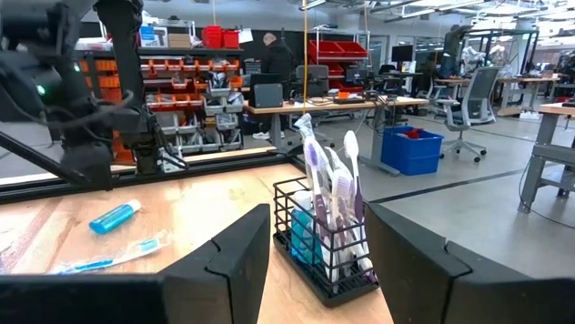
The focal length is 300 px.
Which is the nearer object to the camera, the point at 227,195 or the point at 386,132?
the point at 227,195

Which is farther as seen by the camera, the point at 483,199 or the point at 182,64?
the point at 483,199

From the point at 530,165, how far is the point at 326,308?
2.547 m

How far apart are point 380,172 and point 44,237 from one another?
112.87 inches

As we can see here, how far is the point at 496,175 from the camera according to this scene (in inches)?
113.55

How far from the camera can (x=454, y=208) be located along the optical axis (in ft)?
7.364

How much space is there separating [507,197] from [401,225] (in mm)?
2946

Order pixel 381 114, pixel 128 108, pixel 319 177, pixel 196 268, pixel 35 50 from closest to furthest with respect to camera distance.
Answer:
pixel 196 268
pixel 319 177
pixel 35 50
pixel 128 108
pixel 381 114

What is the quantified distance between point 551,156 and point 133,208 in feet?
8.392

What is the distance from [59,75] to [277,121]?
2.303 meters

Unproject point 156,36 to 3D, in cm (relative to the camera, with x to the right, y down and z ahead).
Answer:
(-92.4, -87.9, 206.2)

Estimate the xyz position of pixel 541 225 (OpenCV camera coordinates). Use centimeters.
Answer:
(175.8, 43.7, 199.7)

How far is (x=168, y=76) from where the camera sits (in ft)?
7.039

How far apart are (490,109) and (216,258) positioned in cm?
416.8

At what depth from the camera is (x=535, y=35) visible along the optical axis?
16.381 ft

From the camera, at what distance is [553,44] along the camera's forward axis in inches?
195.27

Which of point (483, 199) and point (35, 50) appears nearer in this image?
point (35, 50)

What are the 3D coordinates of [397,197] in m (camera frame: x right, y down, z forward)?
(0.918, 0.294, 2.448)

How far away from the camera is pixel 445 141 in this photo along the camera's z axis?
3.711 m

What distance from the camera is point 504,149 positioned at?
3715 millimetres

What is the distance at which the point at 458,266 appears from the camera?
0.200 feet

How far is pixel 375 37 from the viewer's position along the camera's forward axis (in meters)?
5.186

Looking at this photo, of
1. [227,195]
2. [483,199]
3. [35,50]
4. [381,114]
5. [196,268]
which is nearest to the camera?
[196,268]
